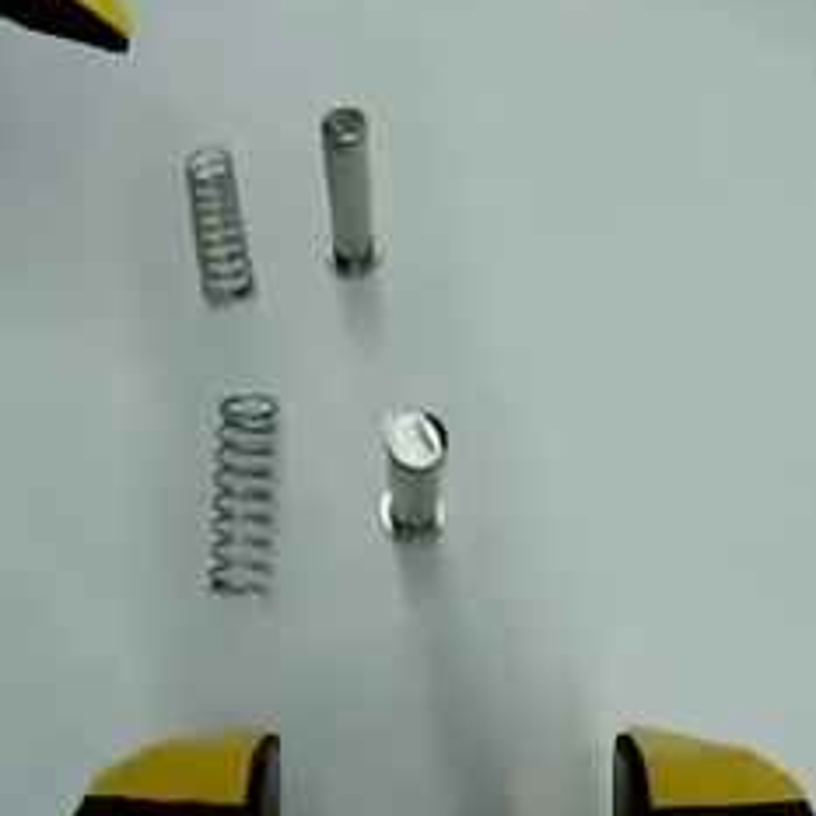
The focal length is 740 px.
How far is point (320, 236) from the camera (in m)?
0.225
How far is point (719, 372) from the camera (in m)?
0.212
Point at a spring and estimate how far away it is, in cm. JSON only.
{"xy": [239, 569], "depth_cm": 18.5}
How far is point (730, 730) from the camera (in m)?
0.172
